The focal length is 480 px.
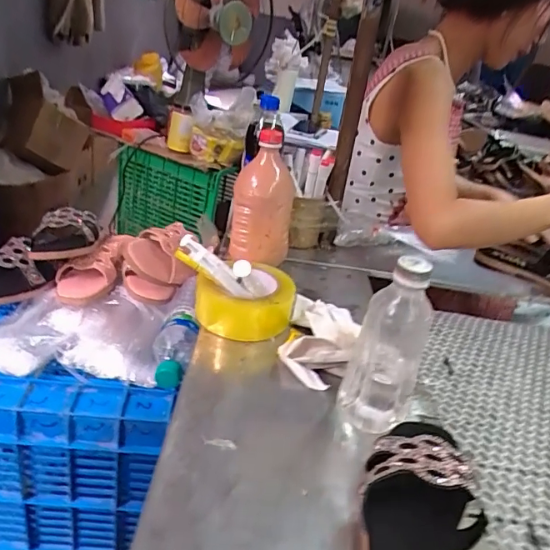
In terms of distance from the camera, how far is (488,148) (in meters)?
1.414

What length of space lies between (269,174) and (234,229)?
0.324 feet

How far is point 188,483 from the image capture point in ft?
1.297

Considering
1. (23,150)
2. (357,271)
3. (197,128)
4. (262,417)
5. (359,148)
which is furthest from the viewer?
(23,150)

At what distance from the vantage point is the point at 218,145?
1455 millimetres

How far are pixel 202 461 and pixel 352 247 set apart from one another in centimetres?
53.3

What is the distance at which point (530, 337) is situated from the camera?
0.763 metres

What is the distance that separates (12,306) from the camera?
2.406ft

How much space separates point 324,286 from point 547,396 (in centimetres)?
33.3

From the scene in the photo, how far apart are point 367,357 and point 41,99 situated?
7.408 feet

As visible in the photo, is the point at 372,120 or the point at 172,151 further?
the point at 172,151

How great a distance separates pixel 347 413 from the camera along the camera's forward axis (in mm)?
483

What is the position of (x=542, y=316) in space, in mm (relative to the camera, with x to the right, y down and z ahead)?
(646, 100, 1168)

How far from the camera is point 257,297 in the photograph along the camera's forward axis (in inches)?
23.03

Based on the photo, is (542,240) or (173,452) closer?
(173,452)

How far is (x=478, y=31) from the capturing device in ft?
2.514

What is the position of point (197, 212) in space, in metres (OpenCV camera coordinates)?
(-0.257, -0.208, 1.596)

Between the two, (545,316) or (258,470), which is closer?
(258,470)

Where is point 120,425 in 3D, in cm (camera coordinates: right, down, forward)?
(-18.9, 18.4, 59.0)

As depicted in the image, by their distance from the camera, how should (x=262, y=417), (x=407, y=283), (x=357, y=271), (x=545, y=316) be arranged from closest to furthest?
(x=407, y=283) < (x=262, y=417) < (x=357, y=271) < (x=545, y=316)

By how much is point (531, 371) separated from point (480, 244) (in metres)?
0.199

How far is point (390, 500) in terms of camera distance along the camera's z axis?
1.306ft

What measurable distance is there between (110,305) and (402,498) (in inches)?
19.62
